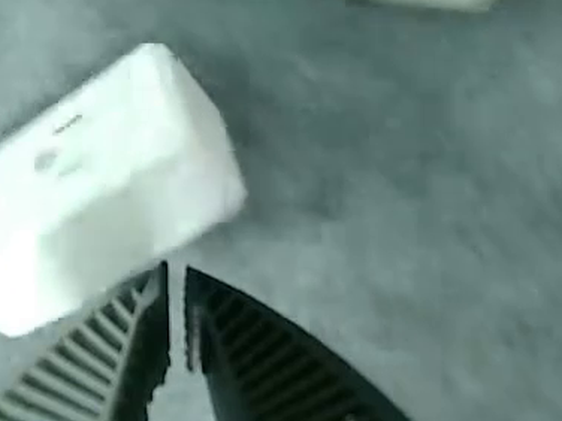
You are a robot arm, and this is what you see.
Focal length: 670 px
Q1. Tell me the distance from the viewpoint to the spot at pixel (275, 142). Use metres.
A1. 0.129

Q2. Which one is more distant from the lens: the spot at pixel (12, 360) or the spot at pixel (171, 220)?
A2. spot at pixel (12, 360)

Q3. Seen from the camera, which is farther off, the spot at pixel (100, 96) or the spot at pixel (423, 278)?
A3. spot at pixel (423, 278)

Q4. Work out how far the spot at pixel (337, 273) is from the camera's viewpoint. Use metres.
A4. 0.138

